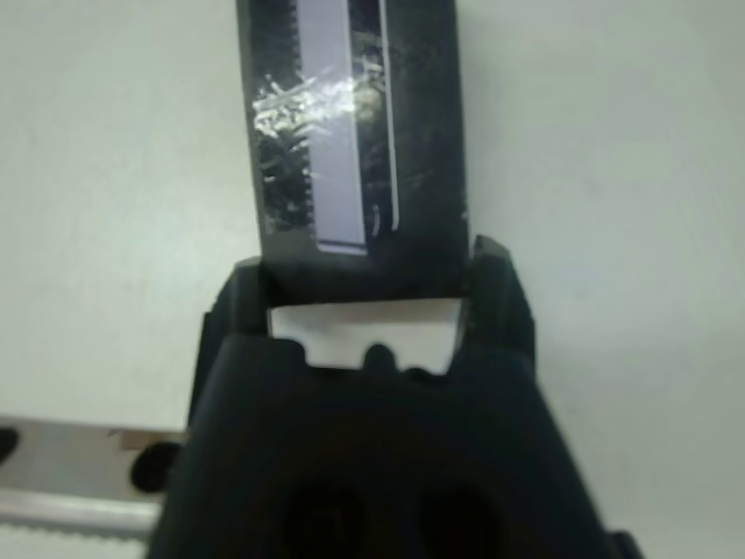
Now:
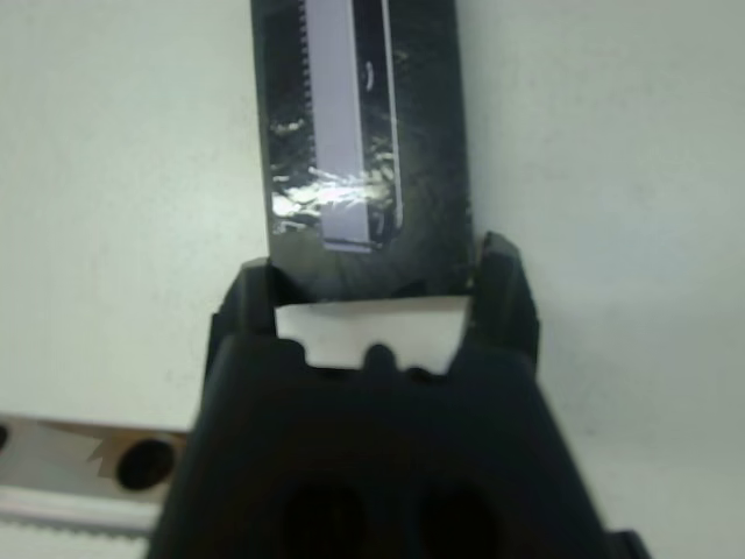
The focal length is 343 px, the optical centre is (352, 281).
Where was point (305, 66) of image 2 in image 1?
[296, 54]
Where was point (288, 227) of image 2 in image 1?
moved
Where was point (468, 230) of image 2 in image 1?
moved
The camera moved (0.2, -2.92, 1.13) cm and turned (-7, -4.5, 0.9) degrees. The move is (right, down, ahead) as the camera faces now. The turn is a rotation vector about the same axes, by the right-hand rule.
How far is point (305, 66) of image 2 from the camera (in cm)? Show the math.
Match in image 1: (296, 54)
Lens distortion: small
With the camera's turn undone = (296, 54) rotated by (7, 4.5, -0.9) degrees = (315, -8)
Parallax in y = -8 - 66 = -74 px
Pixels from centre = -8 - 281 = -289 px
Depth = (focal length · move down - pixels from centre · move ahead) / parallax = (343 · (-2.92) - (-289) · 1.13) / (-74) = (-1001.56 - (-326.57)) / (-74) = -674.99 / (-74) = 9.1 cm
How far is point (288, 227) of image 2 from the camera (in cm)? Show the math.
Match in image 1: it moved, so can't triangulate
Estimated depth ≈ 10.3 cm
